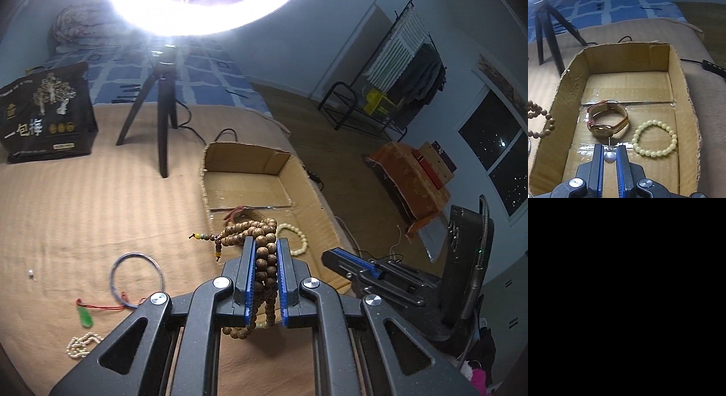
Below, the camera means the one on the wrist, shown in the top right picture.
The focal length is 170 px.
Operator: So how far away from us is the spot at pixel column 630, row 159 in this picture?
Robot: 22.0cm
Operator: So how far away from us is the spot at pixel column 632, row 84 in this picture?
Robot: 30.8cm
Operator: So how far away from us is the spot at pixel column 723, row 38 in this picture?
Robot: 98.7cm
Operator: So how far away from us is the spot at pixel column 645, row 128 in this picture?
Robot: 25.0cm
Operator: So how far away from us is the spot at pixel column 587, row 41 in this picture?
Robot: 44.0cm
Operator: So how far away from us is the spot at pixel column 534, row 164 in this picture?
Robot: 16.6cm
